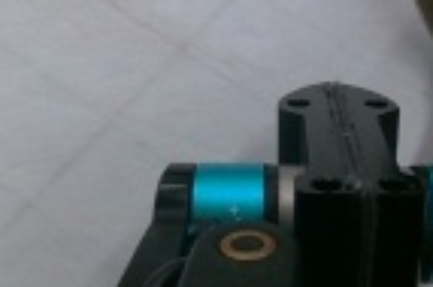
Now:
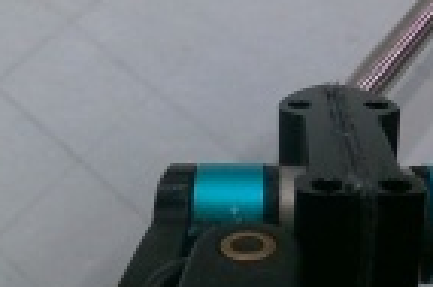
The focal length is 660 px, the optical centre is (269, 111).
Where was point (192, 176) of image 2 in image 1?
on the gripper
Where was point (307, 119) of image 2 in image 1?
on the gripper
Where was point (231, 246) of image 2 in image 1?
on the gripper
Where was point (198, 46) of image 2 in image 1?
out of view
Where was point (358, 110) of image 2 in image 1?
on the gripper
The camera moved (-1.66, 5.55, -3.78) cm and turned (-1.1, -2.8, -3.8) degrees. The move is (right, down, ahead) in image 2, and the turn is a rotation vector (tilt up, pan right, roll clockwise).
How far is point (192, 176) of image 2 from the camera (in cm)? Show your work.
In image 1: it moves with the camera, so can't triangulate
Depth ≈ 8.0 cm
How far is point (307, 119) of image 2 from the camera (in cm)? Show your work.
In image 1: it moves with the camera, so can't triangulate
Depth ≈ 8.9 cm
